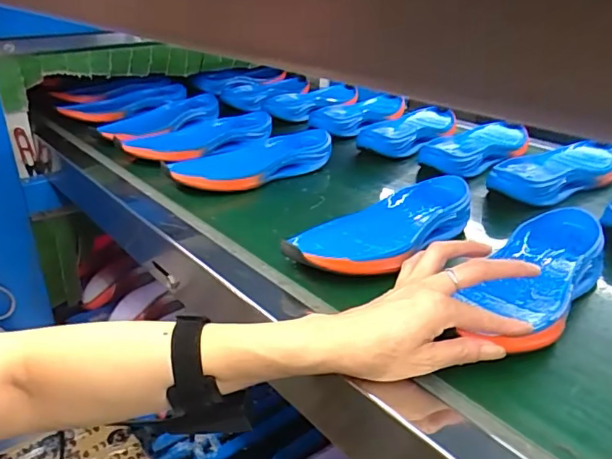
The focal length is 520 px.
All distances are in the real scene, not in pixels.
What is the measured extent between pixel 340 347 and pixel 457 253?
0.403 feet

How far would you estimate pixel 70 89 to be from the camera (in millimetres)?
1050

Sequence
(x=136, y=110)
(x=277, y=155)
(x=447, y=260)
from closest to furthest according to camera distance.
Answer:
1. (x=447, y=260)
2. (x=277, y=155)
3. (x=136, y=110)

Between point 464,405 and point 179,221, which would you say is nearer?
point 464,405

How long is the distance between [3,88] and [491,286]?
851 millimetres

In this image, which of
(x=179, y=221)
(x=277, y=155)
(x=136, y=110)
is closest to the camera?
(x=179, y=221)

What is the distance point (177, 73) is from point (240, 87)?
0.468 feet

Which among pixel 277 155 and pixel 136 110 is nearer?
pixel 277 155

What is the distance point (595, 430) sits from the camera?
1.168 ft

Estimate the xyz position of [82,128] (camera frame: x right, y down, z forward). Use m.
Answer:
(-0.395, -0.179, 0.904)

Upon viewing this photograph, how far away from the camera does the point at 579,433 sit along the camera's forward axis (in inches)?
13.97

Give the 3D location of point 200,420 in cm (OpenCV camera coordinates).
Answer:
(-8.1, 14.7, 39.7)

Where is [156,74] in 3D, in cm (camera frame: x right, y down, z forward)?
(-30.4, -31.3, 104.0)

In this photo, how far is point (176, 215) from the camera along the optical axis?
2.075ft

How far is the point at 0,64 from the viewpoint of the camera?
2.815 ft

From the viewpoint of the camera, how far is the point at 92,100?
1045 millimetres

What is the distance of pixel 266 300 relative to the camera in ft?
1.582

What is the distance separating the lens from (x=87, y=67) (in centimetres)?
97.9

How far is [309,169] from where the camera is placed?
2.530 ft

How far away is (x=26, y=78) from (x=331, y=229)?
65.7 cm

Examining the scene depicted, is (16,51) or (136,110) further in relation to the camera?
(136,110)

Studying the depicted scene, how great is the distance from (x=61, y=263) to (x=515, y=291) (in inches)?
36.60

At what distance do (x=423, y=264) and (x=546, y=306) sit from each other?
0.135m
